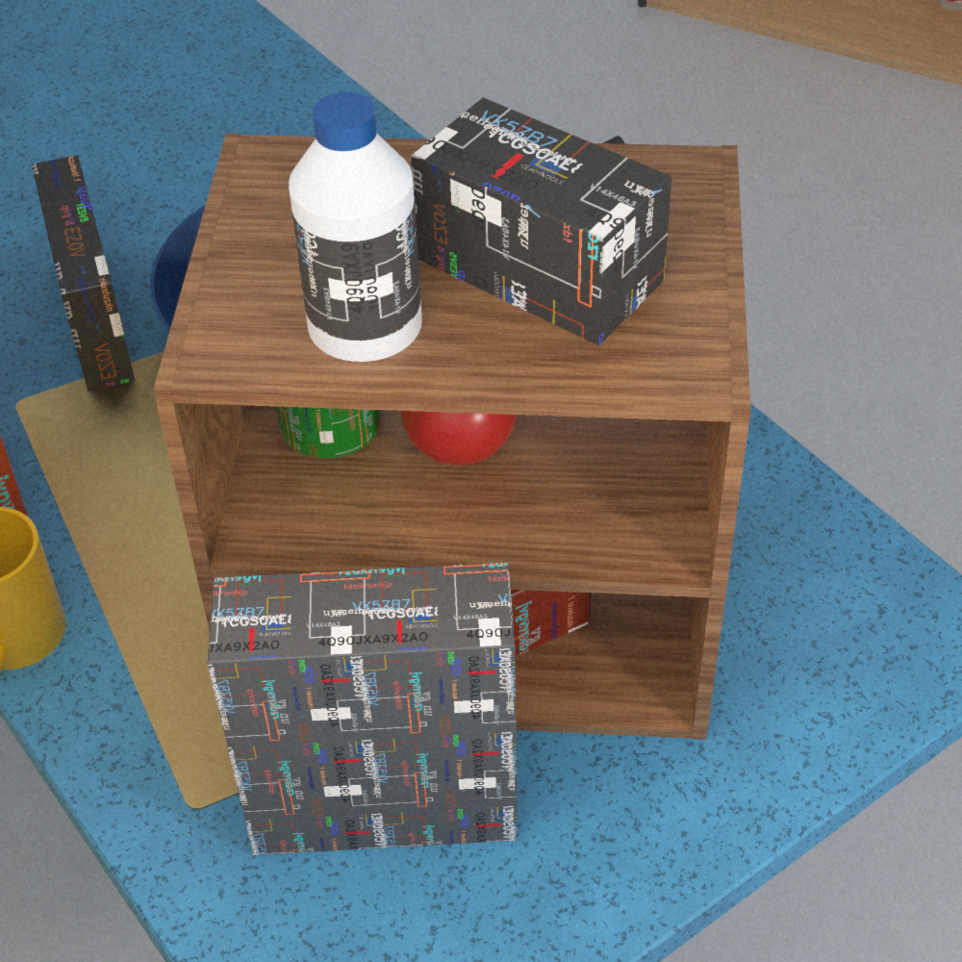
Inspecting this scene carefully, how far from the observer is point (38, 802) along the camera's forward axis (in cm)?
176.2

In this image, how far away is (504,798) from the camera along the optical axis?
999 mm

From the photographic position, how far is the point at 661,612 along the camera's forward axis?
1.140 m

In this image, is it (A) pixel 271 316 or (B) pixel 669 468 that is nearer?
(A) pixel 271 316

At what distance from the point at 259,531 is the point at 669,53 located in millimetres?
1837

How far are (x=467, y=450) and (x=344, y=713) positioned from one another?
0.177 metres

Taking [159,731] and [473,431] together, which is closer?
[473,431]

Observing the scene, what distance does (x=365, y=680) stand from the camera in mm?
905

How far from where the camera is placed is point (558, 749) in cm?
108.1

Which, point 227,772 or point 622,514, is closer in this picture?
point 622,514

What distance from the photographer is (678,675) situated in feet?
3.625

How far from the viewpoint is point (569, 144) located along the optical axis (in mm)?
894

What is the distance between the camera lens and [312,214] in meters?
0.825

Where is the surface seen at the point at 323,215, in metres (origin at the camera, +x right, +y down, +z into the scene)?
(-0.076, -0.129, 0.822)

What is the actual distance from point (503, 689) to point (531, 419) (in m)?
0.210

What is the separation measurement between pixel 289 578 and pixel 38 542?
9.89 inches

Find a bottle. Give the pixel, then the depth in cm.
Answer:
[356, 235], 82.8 cm

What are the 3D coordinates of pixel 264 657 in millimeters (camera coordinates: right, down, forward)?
(-114, 92, 887)
